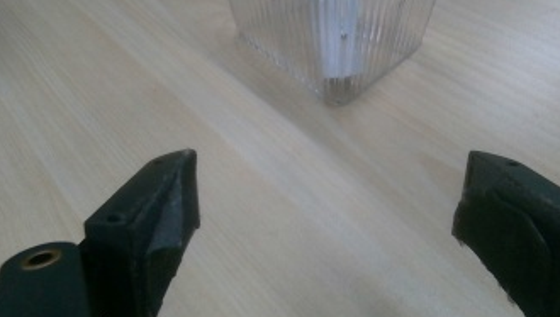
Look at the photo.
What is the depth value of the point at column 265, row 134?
Somewhere near 20.5 cm.
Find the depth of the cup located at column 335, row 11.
It's roughly 15.7 cm from the lens.
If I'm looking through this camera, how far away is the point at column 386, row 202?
Looks like 17.6 cm.
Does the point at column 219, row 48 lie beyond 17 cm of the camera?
Yep.
